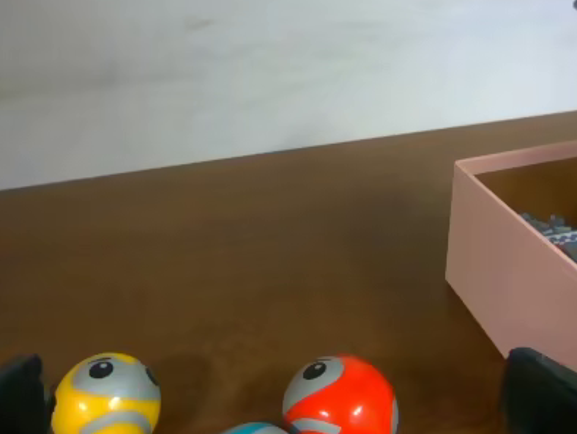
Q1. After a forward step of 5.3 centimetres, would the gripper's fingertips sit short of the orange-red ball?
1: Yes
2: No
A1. 1

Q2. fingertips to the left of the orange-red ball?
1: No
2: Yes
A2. 2

